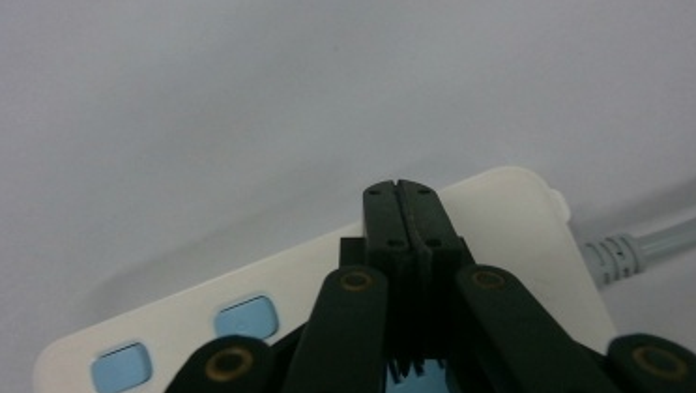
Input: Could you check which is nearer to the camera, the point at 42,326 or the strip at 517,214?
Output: the strip at 517,214
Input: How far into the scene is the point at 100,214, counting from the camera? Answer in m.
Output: 0.167 m
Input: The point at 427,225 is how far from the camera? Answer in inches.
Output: 3.3 in
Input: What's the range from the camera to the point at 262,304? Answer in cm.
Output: 11.7 cm
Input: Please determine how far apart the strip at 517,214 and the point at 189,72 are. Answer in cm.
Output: 13.6 cm
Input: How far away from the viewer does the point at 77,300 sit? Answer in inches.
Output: 6.5 in
